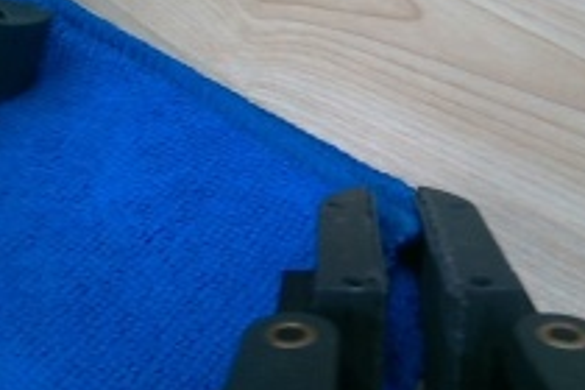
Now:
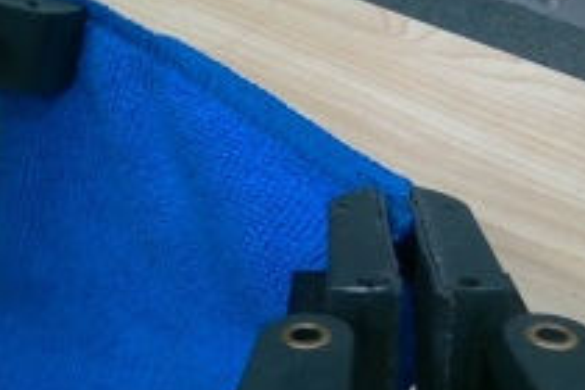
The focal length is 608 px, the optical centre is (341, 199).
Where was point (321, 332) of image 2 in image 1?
on the gripper
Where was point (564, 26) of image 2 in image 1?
out of view
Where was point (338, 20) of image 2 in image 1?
out of view
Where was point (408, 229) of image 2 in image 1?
on the gripper
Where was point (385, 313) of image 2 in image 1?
on the gripper
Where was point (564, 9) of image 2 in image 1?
out of view
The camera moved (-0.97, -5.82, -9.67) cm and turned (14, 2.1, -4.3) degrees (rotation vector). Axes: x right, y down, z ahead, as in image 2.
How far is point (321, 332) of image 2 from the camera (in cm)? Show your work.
Same point in image 1: it moves with the camera, so can't triangulate
Depth ~ 6.9 cm
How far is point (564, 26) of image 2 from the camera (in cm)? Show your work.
Same point in image 1: out of view, so can't triangulate
Depth ~ 135.7 cm
